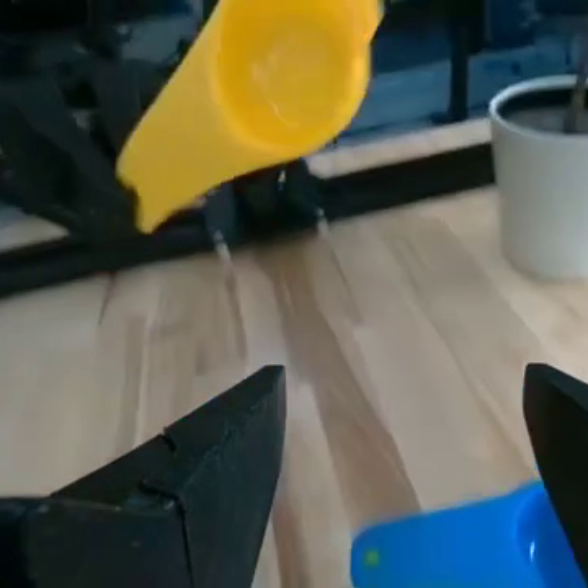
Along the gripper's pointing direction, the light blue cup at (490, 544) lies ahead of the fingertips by 80 mm.
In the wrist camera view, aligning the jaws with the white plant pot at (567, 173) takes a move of 141 mm right and 1 mm up.
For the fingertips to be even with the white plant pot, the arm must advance 303 mm.
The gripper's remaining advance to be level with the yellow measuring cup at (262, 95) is 70 mm.
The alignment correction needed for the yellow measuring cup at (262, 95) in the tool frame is 40 mm left and 56 mm up.
